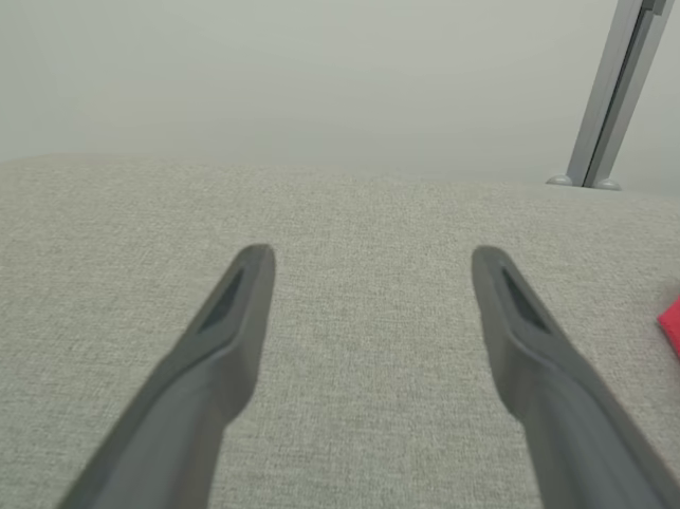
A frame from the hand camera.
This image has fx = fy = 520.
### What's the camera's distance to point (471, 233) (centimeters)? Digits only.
34.7

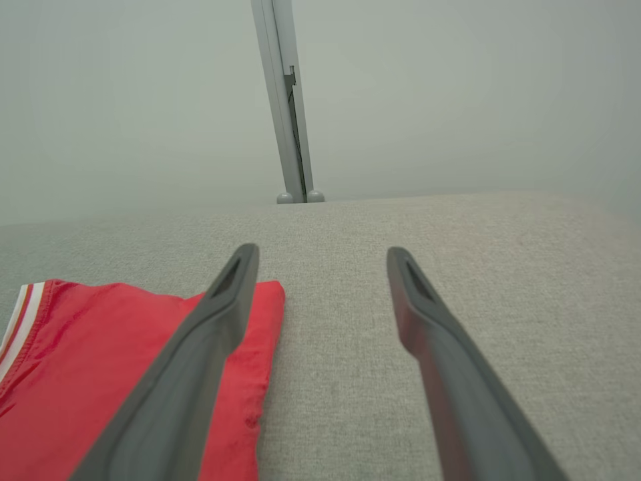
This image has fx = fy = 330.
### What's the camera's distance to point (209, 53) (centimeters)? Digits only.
59.0

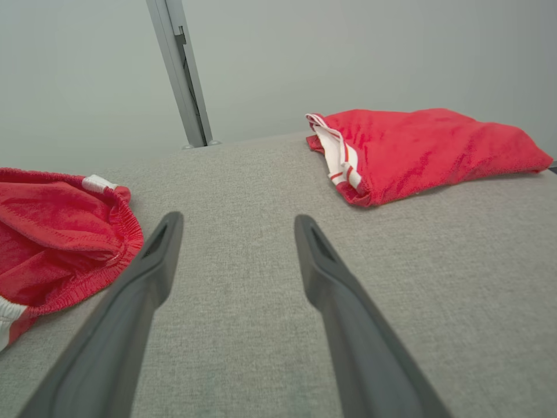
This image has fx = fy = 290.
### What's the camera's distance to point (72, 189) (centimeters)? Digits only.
21.7

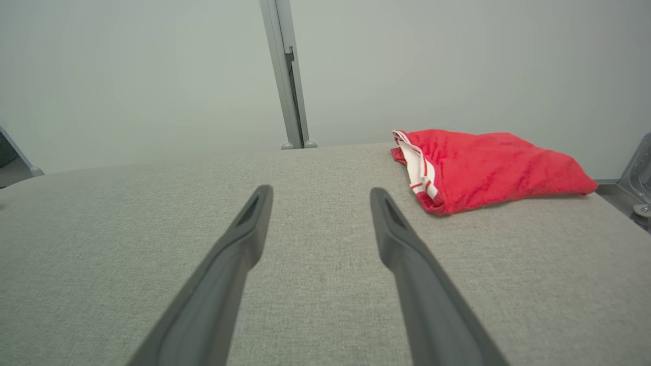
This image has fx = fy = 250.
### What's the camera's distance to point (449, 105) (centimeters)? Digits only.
65.1

